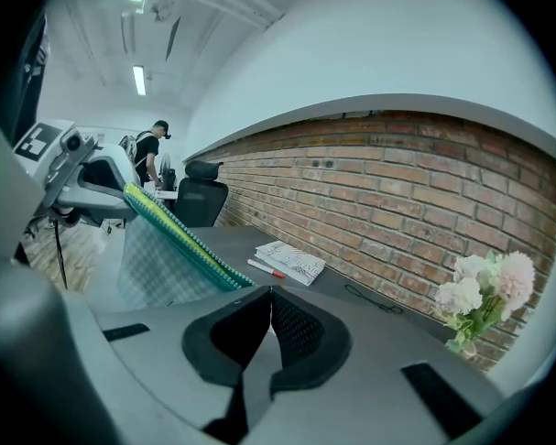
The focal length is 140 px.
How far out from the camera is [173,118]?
9.226 ft

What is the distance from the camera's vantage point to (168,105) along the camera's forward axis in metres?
2.55

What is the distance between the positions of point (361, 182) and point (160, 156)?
15.939 feet

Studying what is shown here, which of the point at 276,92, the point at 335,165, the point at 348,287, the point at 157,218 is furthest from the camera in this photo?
the point at 276,92

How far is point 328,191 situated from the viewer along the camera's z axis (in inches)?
23.31

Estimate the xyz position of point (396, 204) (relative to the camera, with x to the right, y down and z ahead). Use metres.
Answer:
(0.418, -0.060, 0.404)

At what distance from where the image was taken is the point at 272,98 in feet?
2.09

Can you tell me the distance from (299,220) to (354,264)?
0.33 metres

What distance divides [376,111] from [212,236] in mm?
944

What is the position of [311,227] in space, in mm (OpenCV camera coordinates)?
(163, 25, 656)

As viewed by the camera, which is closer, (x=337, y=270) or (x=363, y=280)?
(x=363, y=280)

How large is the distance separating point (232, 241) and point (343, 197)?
1.796 feet

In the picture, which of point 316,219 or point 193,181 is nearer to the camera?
point 316,219

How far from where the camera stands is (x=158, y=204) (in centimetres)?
9.8

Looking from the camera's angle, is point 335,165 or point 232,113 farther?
point 232,113

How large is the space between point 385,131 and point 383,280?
0.57 m

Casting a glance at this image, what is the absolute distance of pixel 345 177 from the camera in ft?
1.75

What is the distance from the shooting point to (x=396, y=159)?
15.25 inches

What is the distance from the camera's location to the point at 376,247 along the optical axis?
0.46m

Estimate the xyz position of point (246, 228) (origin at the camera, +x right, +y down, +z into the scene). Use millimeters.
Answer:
(-204, 40, 895)

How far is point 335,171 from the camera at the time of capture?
0.56 meters

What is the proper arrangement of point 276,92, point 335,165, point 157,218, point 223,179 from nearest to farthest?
point 157,218 → point 335,165 → point 276,92 → point 223,179

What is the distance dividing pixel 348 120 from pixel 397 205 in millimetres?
417
